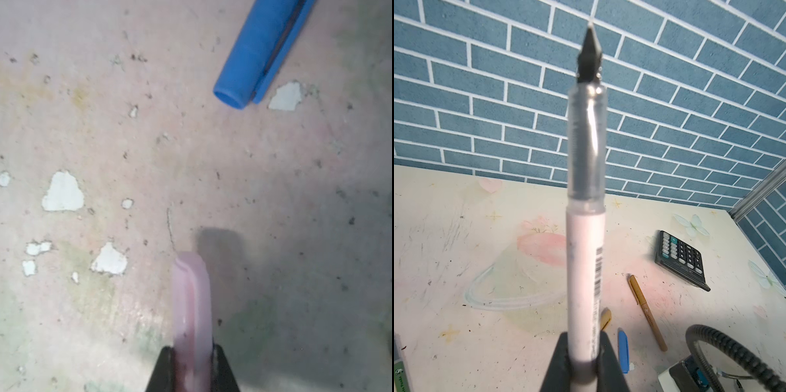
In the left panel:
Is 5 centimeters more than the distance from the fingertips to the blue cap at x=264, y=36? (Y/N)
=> N.
